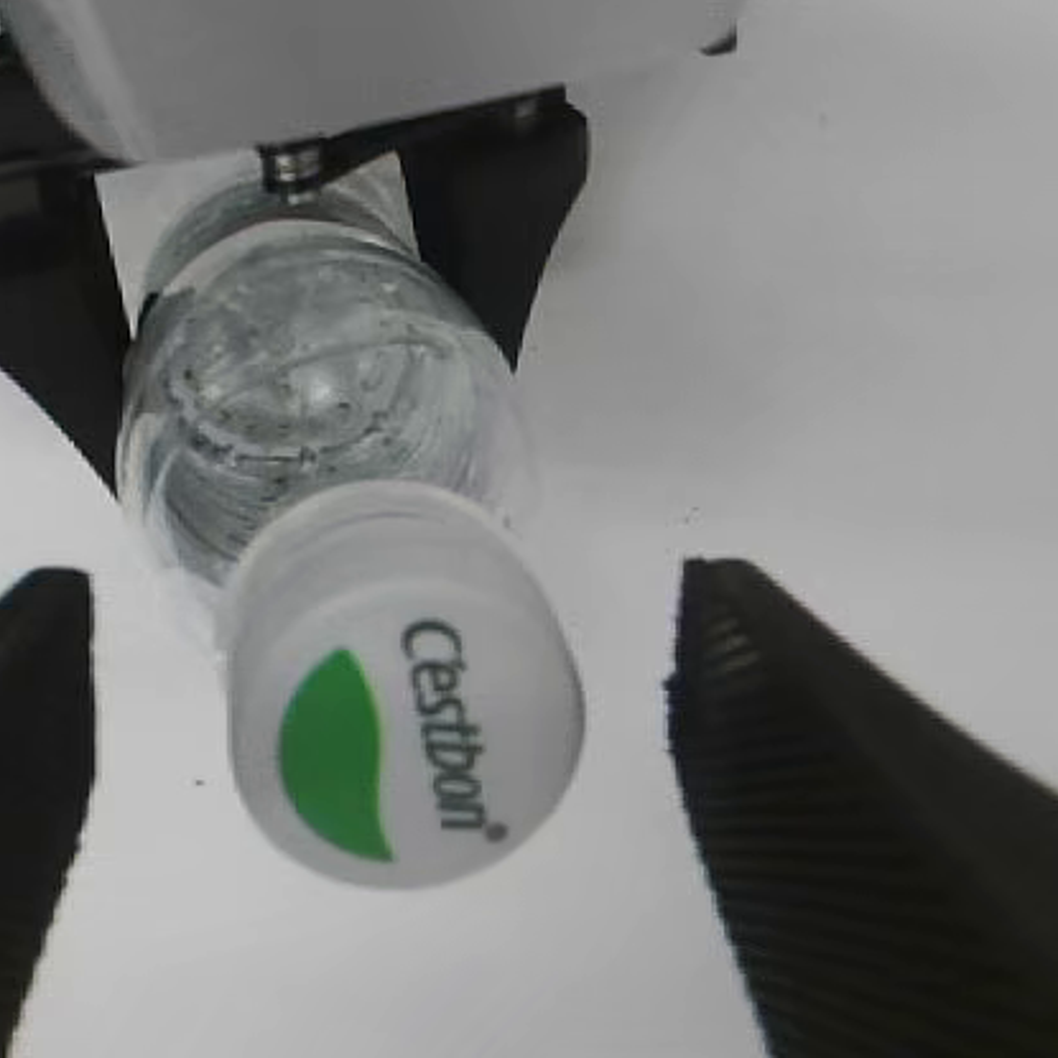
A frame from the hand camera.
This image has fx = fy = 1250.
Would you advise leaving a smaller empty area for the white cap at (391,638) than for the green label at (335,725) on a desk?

No.

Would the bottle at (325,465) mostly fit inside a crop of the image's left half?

Yes.

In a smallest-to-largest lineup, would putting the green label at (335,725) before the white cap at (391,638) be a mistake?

No.

